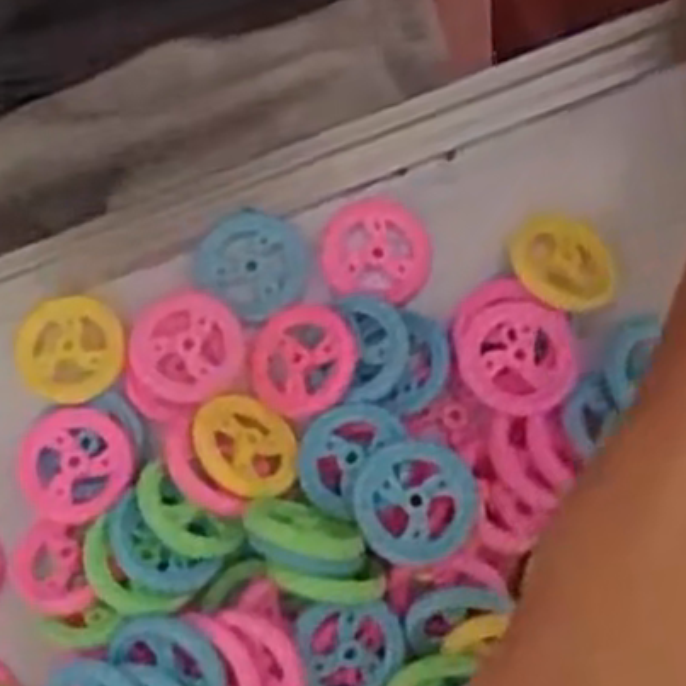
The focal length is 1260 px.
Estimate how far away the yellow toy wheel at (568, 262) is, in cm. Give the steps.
Edge pixels: (508, 262), (615, 262)
Real size ≈ 2.9 cm
Size in the image = 615 - 508 = 107 px
Depth = focal length · real size / size in the image = 1260 · 2.9 / 107 = 34.1 cm
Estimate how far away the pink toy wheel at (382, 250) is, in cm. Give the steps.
Edge pixels: (319, 250), (432, 250)
Real size ≈ 3.1 cm
Size in the image = 432 - 319 = 113 px
Depth = focal length · real size / size in the image = 1260 · 3.1 / 113 = 34.6 cm
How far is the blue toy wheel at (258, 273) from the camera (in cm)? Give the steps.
Edge pixels: (210, 229), (301, 298)
Real size ≈ 3.1 cm
Size in the image = √((301 - 210)² + (298 - 229)²) = 114 px
Depth = focal length · real size / size in the image = 1260 · 3.1 / 114 = 34.3 cm
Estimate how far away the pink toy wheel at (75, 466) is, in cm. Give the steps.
Edge pixels: (16, 465), (135, 465)
Real size ≈ 3.1 cm
Size in the image = 135 - 16 = 119 px
Depth = focal length · real size / size in the image = 1260 · 3.1 / 119 = 32.8 cm
